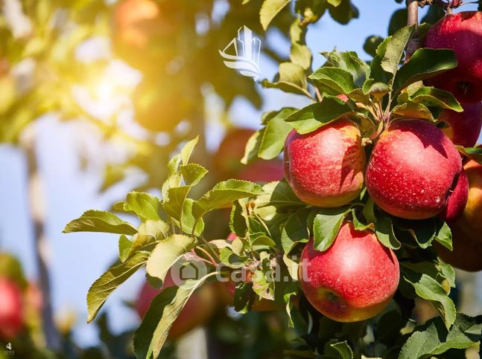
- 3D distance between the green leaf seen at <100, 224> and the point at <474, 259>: 13 inches.
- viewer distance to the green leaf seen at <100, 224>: 28 inches.
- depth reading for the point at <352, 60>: 28 inches.
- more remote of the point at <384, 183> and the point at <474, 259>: The point at <474, 259>.
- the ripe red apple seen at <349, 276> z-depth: 28 inches.
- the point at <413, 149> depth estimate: 27 inches.
